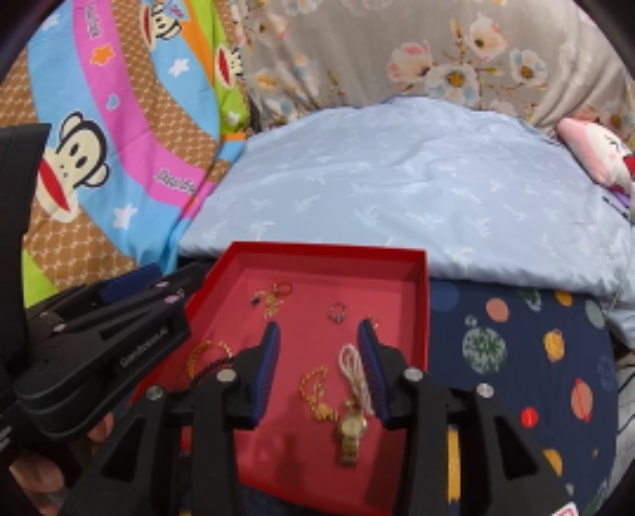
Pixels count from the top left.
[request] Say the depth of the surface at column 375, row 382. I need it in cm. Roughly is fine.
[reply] The z-distance from the camera to the surface at column 375, row 382 is 8 centimeters.
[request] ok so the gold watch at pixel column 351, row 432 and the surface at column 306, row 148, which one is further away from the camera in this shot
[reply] Of the gold watch at pixel column 351, row 432 and the surface at column 306, row 148, the one with the larger depth is the surface at column 306, row 148.
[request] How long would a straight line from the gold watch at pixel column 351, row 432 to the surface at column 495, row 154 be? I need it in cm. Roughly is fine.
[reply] Straight-line distance, the gold watch at pixel column 351, row 432 to the surface at column 495, row 154: 65 centimeters.
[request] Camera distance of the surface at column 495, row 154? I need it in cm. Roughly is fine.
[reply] Along the camera's viewing axis, the surface at column 495, row 154 is 46 centimeters out.
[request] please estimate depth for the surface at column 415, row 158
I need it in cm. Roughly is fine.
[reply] Seen from the camera, the surface at column 415, row 158 lies at a depth of 45 centimeters.
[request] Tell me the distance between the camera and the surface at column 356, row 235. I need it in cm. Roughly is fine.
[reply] The distance from the camera to the surface at column 356, row 235 is 30 centimeters.
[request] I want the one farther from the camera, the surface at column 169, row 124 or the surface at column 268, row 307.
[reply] Of the surface at column 169, row 124 and the surface at column 268, row 307, the one with the larger depth is the surface at column 169, row 124.
